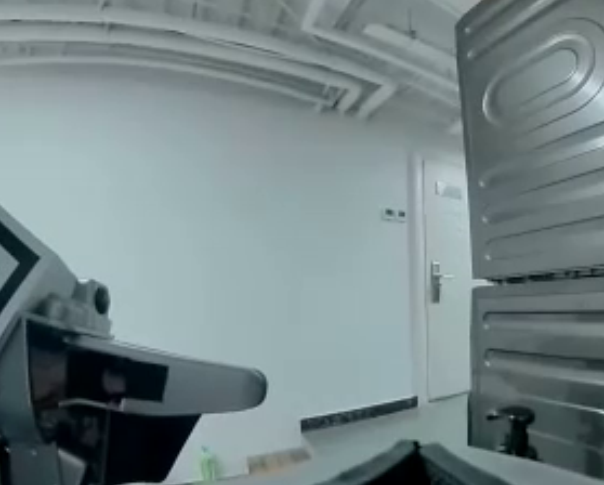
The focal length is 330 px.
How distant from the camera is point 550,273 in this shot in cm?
54.1

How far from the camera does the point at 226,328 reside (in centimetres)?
198.9

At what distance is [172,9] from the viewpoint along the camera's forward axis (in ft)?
6.468

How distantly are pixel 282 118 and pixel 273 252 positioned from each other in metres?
0.949

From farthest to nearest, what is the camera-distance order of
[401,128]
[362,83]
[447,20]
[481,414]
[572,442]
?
[401,128]
[362,83]
[447,20]
[481,414]
[572,442]

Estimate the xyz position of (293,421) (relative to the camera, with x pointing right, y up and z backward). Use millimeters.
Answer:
(-108, -1139, -1984)

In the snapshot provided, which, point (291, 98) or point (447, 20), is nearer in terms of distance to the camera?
point (447, 20)

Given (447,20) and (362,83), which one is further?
(362,83)

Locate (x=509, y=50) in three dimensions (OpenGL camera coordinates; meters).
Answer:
(0.493, 0.520, -0.675)

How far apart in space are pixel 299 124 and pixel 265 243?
896 mm

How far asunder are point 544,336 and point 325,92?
2.220 m

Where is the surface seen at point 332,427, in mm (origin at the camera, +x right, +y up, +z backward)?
(146, -1244, -2028)

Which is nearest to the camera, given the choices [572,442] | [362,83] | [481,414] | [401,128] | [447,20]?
[572,442]

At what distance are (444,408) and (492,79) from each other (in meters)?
2.282

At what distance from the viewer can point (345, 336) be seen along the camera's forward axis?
2193 mm

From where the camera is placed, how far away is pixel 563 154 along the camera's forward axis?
1.715 feet

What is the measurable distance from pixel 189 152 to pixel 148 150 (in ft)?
0.807

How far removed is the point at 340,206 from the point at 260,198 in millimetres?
560

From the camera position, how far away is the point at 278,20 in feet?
6.748

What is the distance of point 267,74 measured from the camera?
7.243 ft

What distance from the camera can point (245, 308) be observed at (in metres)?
2.044

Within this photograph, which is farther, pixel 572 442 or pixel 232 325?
pixel 232 325

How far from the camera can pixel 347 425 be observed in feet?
6.678
